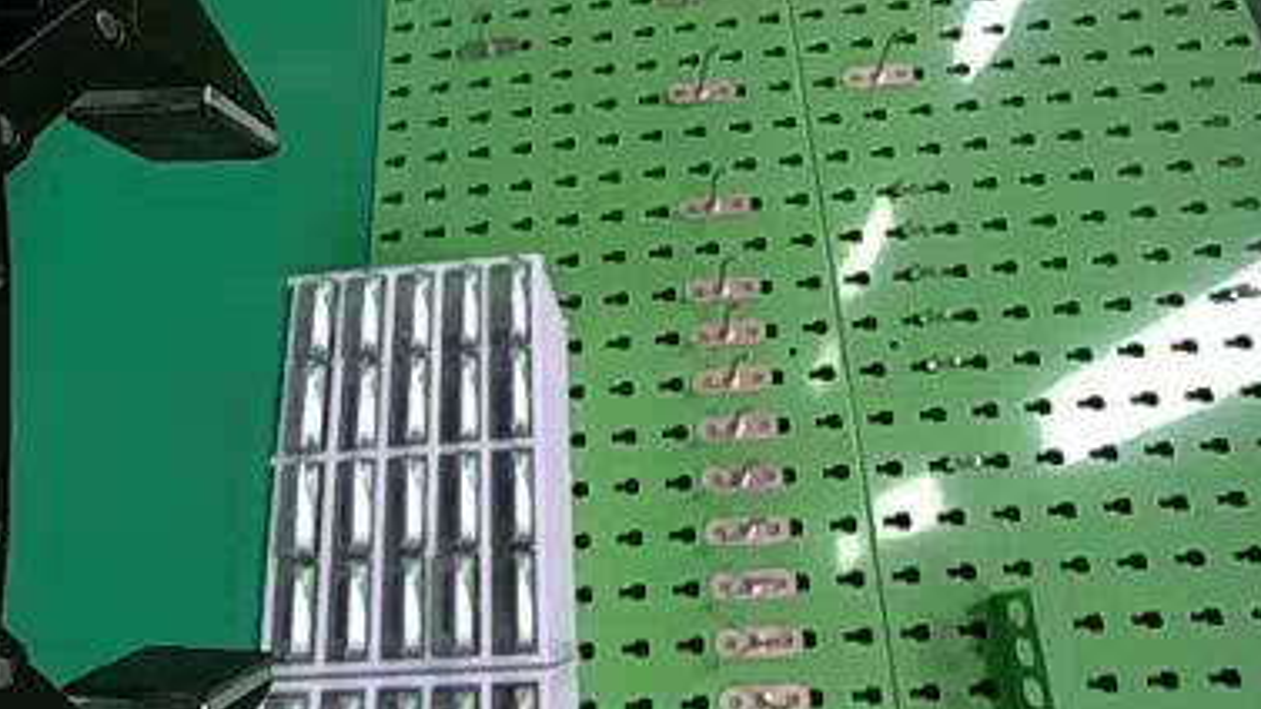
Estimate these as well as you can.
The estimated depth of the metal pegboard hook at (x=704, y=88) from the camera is 82.3 centimeters.
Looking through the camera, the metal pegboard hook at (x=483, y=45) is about 87.4 centimeters away.
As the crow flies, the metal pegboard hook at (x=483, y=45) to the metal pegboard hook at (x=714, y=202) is 35.7 centimeters.
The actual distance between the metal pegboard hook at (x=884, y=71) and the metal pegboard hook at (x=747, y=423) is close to 44.5 centimeters.
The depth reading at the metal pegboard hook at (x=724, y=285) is 75.2 centimeters.
